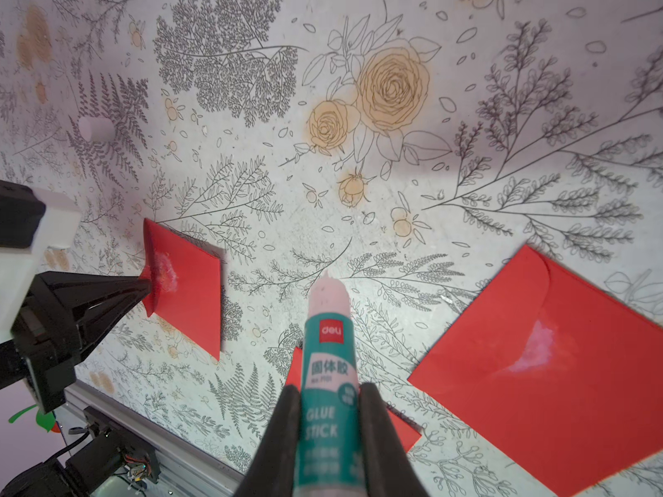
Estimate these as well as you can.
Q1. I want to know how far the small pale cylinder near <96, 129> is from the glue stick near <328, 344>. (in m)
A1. About 0.300 metres

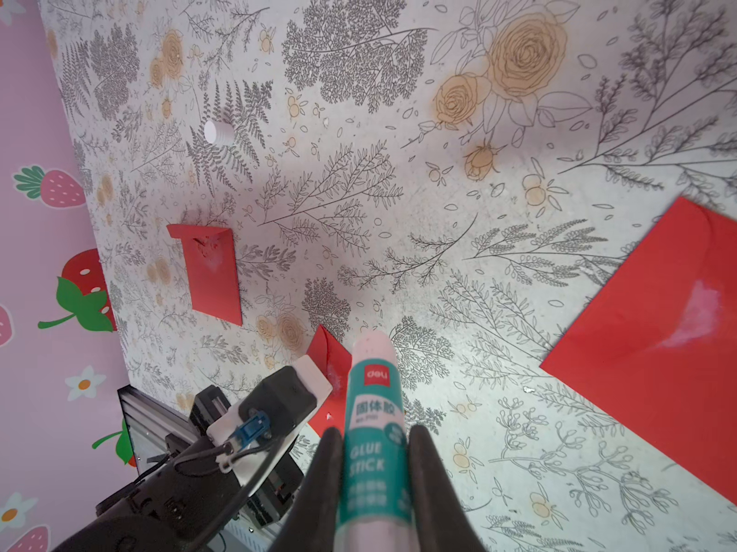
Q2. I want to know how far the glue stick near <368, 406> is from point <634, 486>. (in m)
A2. About 0.205 metres

